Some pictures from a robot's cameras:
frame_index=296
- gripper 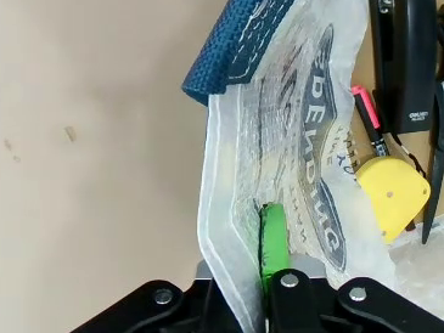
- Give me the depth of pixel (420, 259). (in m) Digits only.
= 0.338
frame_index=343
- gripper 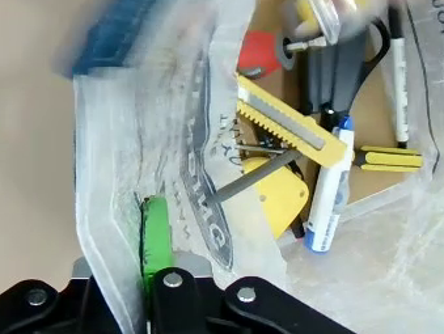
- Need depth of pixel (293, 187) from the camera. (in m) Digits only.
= 0.336
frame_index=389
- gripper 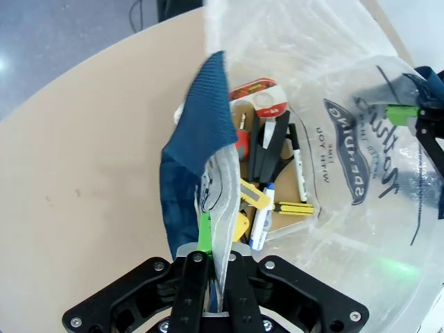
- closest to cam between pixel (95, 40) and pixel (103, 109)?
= pixel (103, 109)
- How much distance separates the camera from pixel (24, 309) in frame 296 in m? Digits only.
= 0.365
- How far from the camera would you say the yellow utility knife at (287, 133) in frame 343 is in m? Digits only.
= 0.333
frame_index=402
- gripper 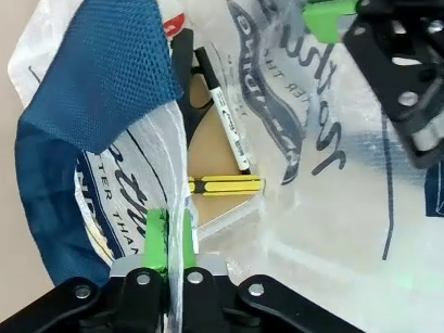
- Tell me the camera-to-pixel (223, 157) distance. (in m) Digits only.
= 0.396
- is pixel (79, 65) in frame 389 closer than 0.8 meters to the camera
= Yes
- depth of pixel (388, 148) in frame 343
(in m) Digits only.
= 0.385
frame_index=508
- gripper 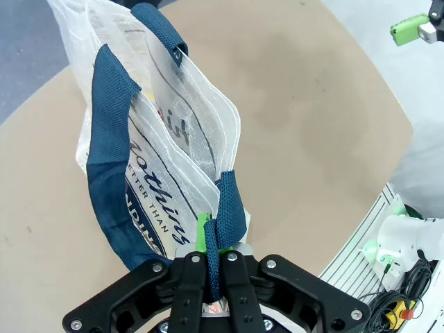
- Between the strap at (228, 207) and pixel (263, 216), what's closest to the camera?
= strap at (228, 207)
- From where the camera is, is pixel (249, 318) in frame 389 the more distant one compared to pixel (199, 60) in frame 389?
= No
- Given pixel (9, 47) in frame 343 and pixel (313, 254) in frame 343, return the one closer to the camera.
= pixel (9, 47) in frame 343
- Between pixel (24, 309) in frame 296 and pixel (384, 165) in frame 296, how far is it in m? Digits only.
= 0.333
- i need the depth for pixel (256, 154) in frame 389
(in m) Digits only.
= 0.300
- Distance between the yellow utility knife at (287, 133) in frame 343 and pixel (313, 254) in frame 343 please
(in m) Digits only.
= 0.110
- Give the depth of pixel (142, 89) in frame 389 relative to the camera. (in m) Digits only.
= 0.365
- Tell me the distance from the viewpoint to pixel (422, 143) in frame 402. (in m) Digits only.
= 0.111
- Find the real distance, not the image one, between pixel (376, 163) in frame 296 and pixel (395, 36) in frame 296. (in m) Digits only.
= 0.092
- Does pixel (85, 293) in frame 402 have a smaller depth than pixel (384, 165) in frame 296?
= Yes
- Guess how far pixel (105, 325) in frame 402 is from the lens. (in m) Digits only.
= 0.100
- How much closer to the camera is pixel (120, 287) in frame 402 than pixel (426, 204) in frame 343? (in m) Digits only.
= 0.292
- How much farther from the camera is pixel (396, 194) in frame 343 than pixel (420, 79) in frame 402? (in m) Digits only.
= 0.295
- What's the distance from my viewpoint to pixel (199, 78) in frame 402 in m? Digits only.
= 0.383
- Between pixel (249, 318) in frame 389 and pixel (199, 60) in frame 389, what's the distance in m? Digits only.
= 0.386
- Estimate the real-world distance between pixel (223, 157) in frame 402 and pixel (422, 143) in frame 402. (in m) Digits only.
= 0.291
